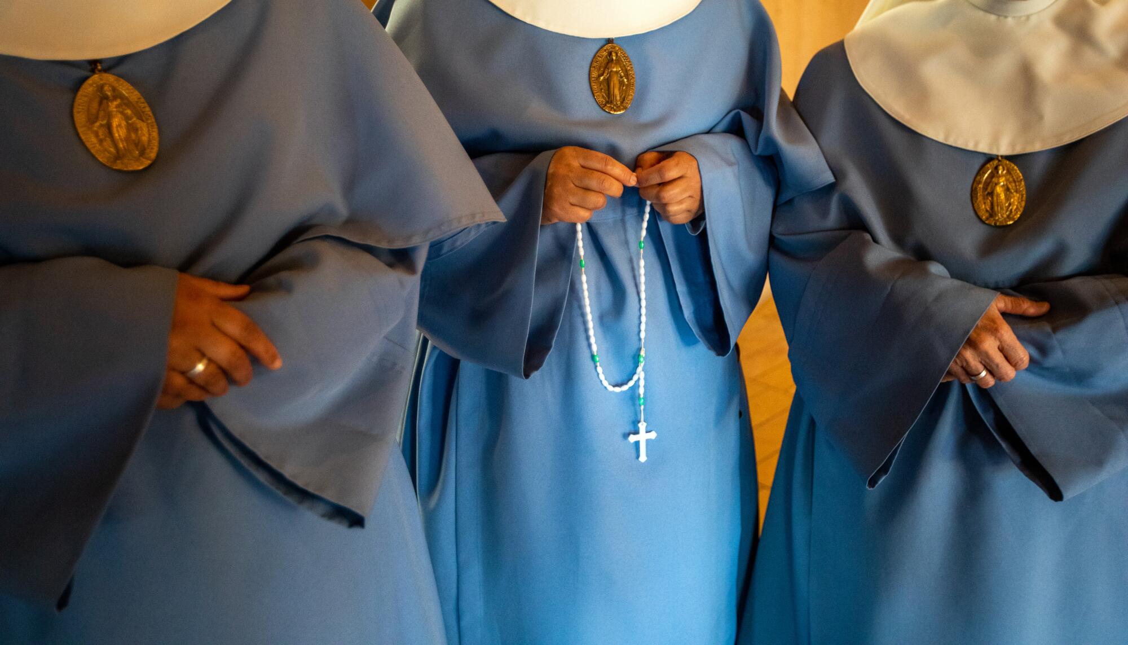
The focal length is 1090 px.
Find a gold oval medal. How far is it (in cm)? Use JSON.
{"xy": [115, 123], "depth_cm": 85.3}
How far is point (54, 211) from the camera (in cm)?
82.0
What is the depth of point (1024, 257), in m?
1.04
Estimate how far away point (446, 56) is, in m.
1.12
